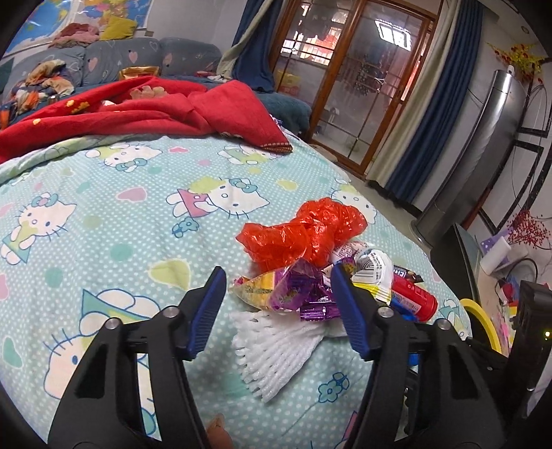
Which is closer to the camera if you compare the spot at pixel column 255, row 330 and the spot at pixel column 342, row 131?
The spot at pixel column 255, row 330 is closest.

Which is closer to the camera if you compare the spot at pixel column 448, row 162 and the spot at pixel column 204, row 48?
The spot at pixel column 448, row 162 is closest.

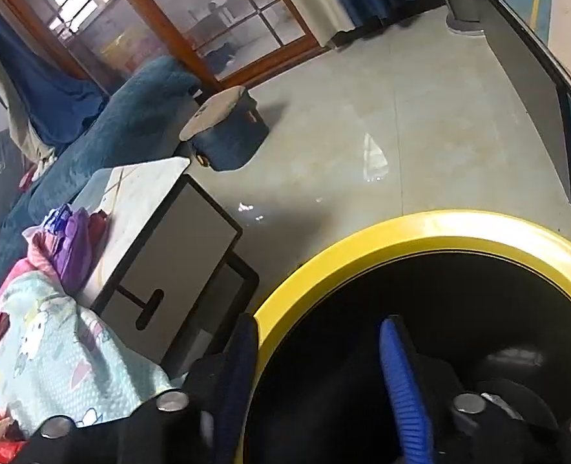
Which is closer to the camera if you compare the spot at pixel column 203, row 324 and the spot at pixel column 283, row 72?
The spot at pixel column 203, row 324 is closest.

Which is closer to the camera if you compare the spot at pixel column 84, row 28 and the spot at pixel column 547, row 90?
The spot at pixel column 547, row 90 is closest.

